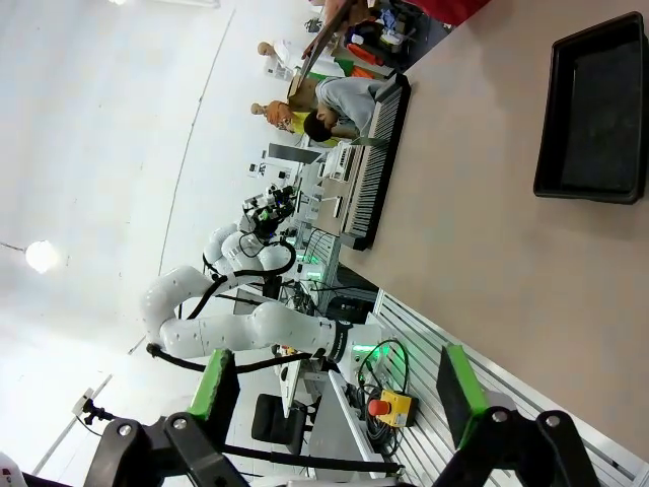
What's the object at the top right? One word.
Tray
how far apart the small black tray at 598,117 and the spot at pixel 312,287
6.5 ft
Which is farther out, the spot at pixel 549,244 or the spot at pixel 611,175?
the spot at pixel 549,244
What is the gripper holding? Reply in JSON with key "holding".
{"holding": null}
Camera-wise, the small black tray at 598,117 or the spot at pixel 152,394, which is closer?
the small black tray at 598,117
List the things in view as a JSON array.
["black tray", "table", "white robot arms", "gripper fingers with green tips", "emergency stop button", "cables", "black chair", "people", "long black brush-like strip", "ceiling light"]
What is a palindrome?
A palindrome is a word or phrase that reads the same forwards and backwards.
